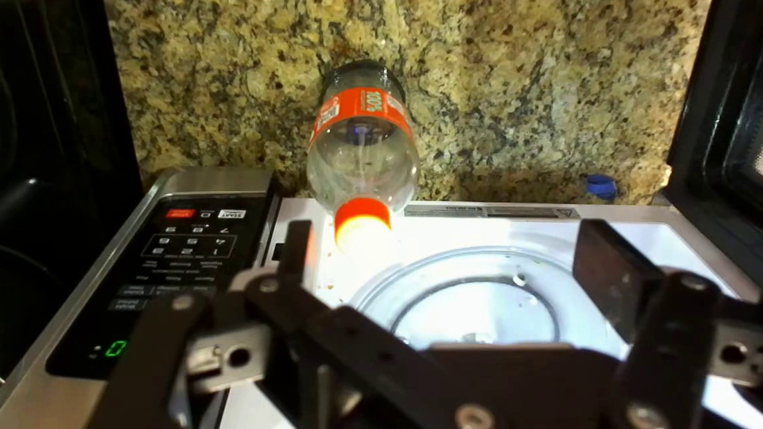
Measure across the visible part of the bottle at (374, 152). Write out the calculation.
Physical span ≈ 6.8 cm
Edge pixels: (307, 168), (414, 144)
Span in pixels = √((414 - 307)² + (168 - 144)²) = 110 px
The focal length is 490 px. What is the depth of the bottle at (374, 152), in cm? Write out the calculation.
Distance from the camera = focal length · physical span / span in pixels = 490 · 6.8 / 110 = 30.3 cm
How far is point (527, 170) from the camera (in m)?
0.471
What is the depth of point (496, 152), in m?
0.461
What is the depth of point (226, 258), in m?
0.329
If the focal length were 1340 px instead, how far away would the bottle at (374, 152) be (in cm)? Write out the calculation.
Distance from the camera = focal length · physical span / span in pixels = 1340 · 6.8 / 110 = 82.8 cm
